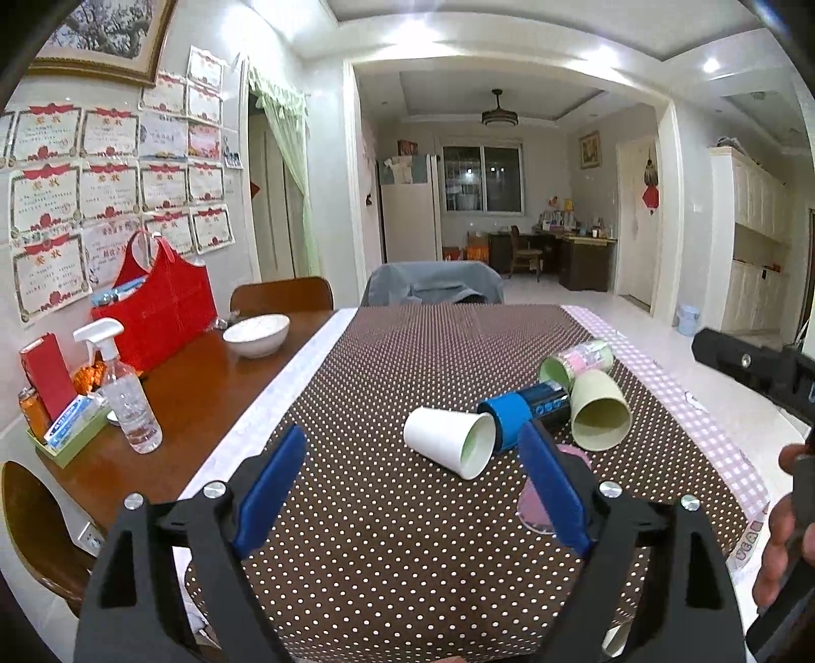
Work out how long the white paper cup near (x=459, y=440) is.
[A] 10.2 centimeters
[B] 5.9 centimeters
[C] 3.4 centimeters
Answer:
A
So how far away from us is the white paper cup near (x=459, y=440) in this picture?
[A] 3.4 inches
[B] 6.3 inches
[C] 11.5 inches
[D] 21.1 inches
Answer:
C
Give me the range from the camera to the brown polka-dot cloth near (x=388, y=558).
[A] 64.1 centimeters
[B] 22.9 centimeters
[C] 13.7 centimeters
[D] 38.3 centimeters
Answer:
B
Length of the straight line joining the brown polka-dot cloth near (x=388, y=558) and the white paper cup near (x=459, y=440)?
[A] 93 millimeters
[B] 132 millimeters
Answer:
B
